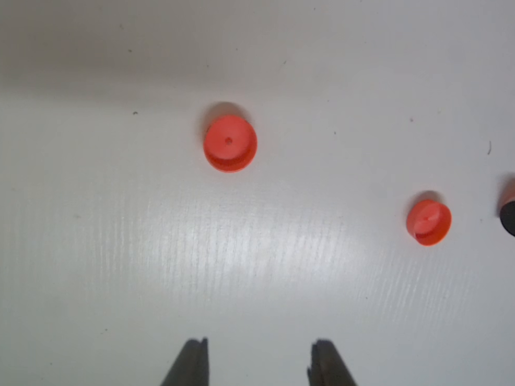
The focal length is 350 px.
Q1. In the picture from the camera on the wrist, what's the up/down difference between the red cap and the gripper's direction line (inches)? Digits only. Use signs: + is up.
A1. 0.7

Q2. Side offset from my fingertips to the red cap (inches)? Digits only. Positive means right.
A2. -0.6

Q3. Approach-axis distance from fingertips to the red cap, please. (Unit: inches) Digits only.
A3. 3.8

